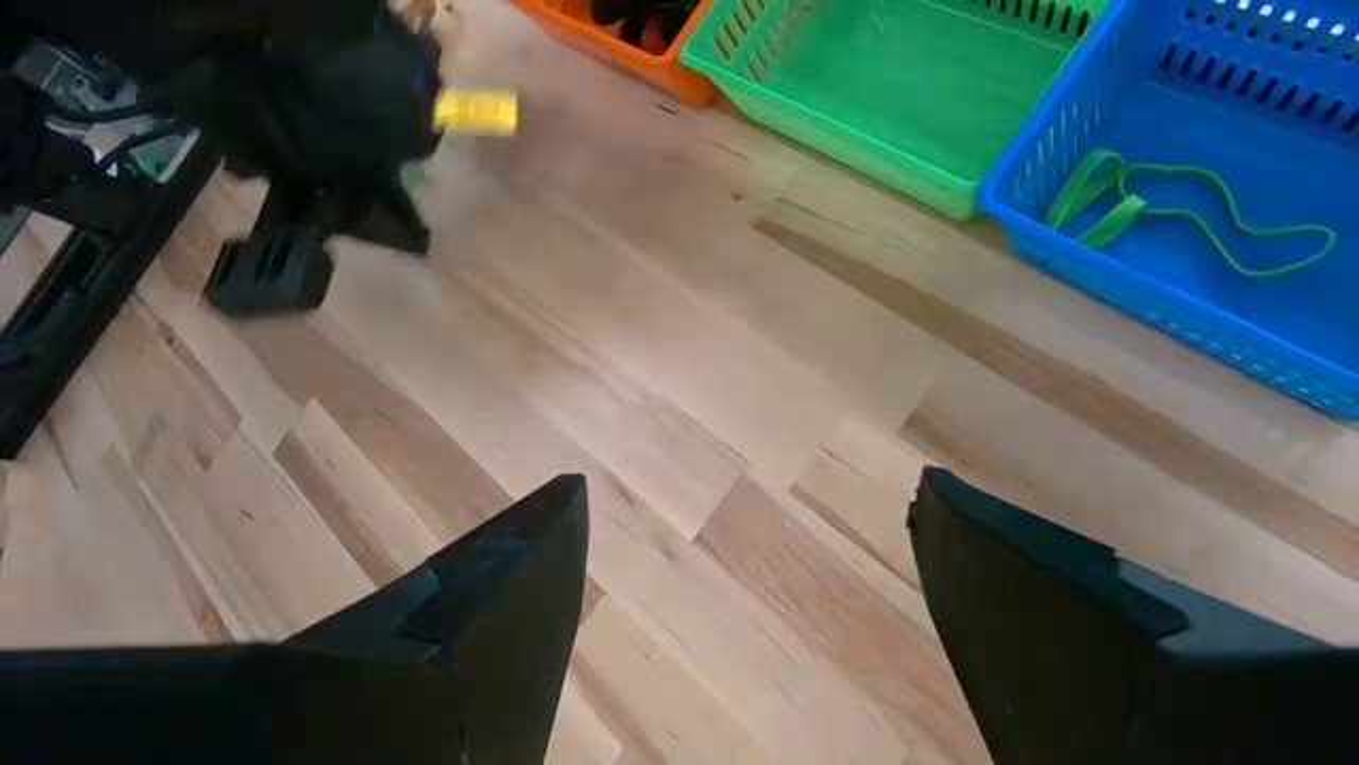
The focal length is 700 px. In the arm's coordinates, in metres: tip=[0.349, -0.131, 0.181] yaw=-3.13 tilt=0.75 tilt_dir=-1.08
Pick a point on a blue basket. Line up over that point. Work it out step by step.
Blue basket: at (1251, 128)
Where the gripper would land: (905, 555)
Gap right in the picture ~ 0.141 m
Gap up in the picture ~ 0.154 m
Picture right, in the arm's axes = (cos(yaw), sin(yaw)) = (cos(-3.13), sin(-3.13)) = (-1.000, -0.012)
Picture up, in the arm's axes = (-sin(yaw), cos(yaw)) = (0.012, -1.000)
Move = gap right * picture right + gap up * picture up = 0.141 * (-1.000, -0.012) + 0.154 * (0.012, -1.000) = (-0.139, -0.156) m
Target = tip + move = (0.349, -0.131) + (-0.139, -0.156) = (0.210, -0.287) m
Length of the move = sqrt((-0.139)**2 + (-0.156)**2) = 0.209 m
Already lined up (within 0.02 m)? 0.209 >= 0.02, so no
